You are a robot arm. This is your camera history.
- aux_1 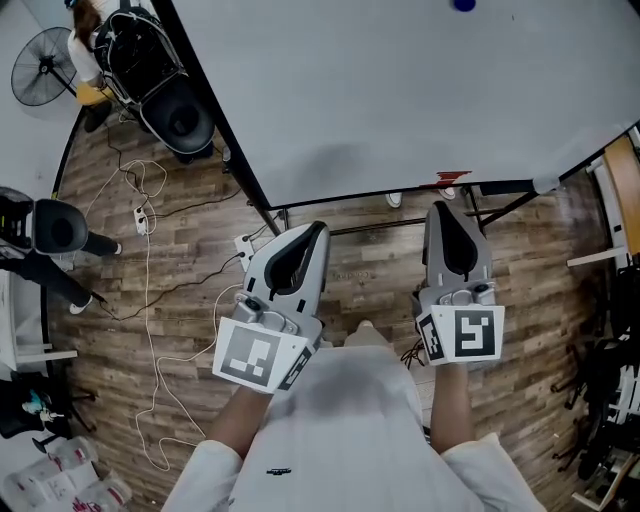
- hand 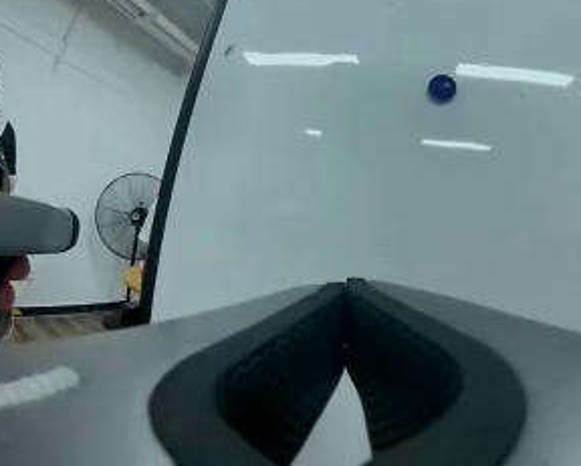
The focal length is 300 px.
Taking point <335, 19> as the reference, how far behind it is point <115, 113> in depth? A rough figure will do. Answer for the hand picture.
Subtracting the depth of point <335, 19> from that of point <115, 113> gives 223 centimetres.
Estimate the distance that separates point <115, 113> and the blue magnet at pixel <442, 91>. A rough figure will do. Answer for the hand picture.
In the real scene, point <115, 113> and the blue magnet at pixel <442, 91> are separated by 302 centimetres, point to point.
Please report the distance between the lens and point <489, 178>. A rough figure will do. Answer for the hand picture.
The camera is separated from point <489, 178> by 26 centimetres.
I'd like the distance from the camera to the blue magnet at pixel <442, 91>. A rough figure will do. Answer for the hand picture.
The estimated depth of the blue magnet at pixel <442, 91> from the camera is 26 centimetres.
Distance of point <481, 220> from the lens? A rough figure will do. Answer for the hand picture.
From where the picture was taken, point <481, 220> is about 26 centimetres away.
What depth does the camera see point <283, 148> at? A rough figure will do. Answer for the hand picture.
The camera is separated from point <283, 148> by 33 centimetres.
